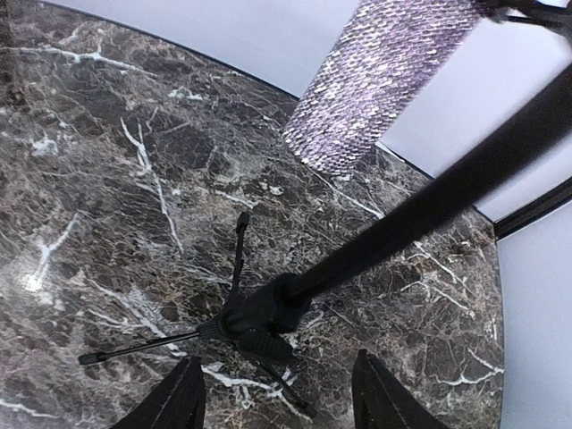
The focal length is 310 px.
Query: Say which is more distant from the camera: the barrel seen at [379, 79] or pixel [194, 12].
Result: pixel [194, 12]
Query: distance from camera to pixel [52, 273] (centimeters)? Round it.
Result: around 21 cm
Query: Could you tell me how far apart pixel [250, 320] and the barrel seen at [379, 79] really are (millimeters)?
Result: around 106 mm
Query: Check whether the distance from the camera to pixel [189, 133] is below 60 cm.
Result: yes
